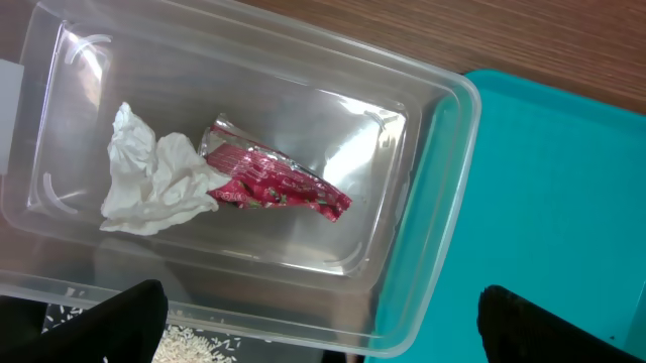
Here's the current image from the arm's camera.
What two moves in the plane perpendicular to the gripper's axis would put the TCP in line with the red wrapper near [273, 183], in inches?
1.6 left / 1.7 down
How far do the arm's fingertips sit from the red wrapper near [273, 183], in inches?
6.8
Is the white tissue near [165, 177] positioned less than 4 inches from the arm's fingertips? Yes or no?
No.
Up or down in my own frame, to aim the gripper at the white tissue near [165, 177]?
down
